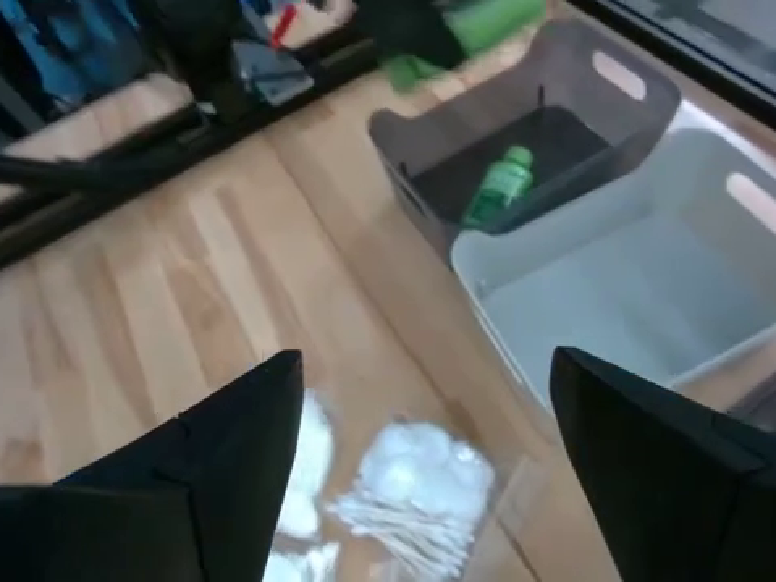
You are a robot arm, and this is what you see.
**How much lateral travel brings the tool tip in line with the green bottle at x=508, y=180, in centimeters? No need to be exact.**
Right by 8 centimeters.

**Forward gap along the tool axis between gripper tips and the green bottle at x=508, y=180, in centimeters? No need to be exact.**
32 centimeters.

